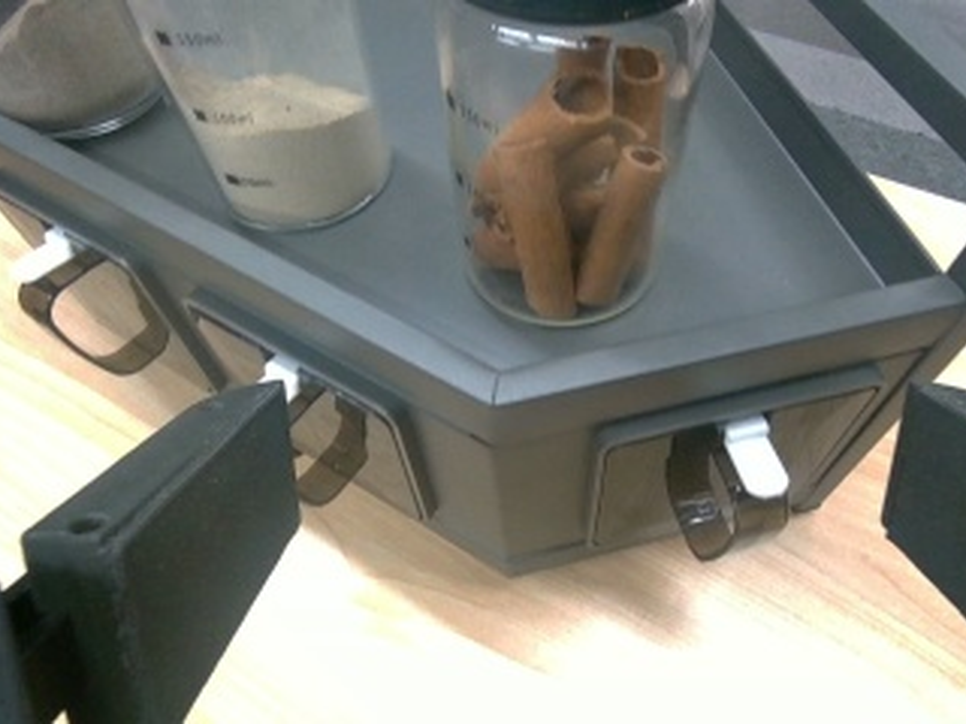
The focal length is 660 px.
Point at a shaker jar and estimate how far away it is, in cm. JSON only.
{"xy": [572, 70], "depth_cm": 12.7}
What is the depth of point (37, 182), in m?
0.210
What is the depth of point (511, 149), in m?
0.142
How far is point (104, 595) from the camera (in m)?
0.056
